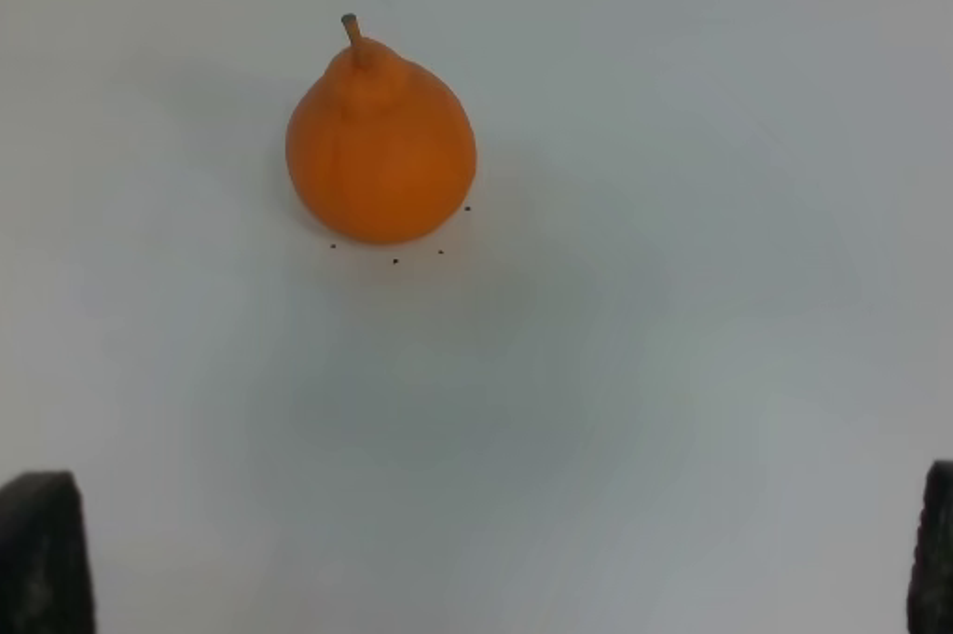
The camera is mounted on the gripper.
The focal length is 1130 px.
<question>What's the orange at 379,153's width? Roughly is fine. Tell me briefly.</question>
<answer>A grasp on the orange at 379,153 requires a jaw opening of about 8cm.</answer>
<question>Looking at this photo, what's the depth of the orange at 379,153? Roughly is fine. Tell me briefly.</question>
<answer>From the viewpoint of this photo, the orange at 379,153 is 46cm away.</answer>
